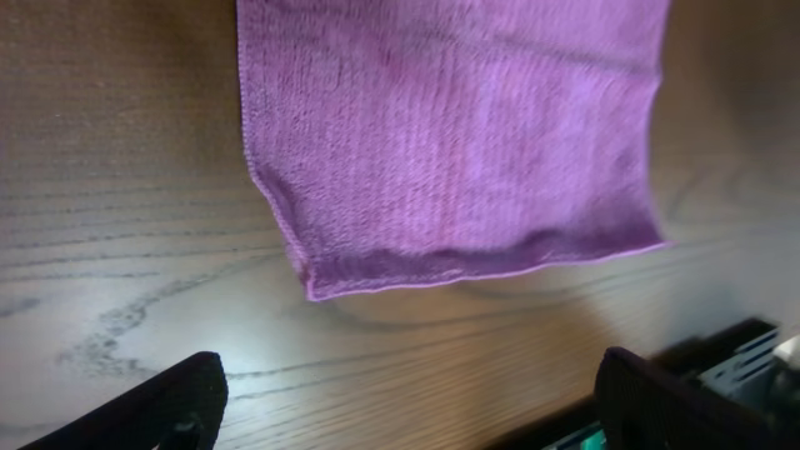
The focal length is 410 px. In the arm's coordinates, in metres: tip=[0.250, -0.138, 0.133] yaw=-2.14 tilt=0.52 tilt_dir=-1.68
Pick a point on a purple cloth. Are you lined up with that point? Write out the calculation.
Purple cloth: at (445, 114)
Going straight down, the gripper lands at: (283, 236)
Error right in the image ≈ 0.101 m
Error up in the image ≈ 0.063 m
Image right, in the arm's axes = (cos(yaw), sin(yaw)) = (cos(-2.14), sin(-2.14)) = (-0.539, -0.842)
Image up, in the arm's axes = (-sin(yaw), cos(yaw)) = (0.842, -0.539)
Move = error right × image right + error up × image up = 0.101 × (-0.539, -0.842) + 0.063 × (0.842, -0.539) = (-0.001, -0.119) m
Goal = tip + move = (0.250, -0.138) + (-0.001, -0.119) = (0.249, -0.257) m
Length of the move = √((-0.001)² + (-0.119)²) = 0.119 m
Lined up (within 0.02 m)? 0.119 ≥ 0.02, so no
